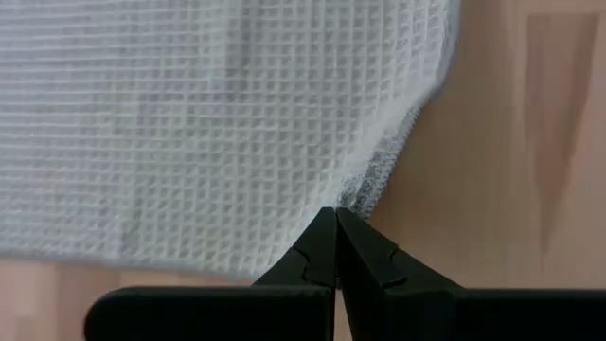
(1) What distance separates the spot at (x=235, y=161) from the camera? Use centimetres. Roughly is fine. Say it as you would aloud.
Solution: sixteen centimetres
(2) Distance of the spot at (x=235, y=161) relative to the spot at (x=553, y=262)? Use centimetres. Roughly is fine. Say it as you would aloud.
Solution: seventeen centimetres
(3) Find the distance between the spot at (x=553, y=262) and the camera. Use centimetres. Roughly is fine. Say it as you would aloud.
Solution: fifteen centimetres
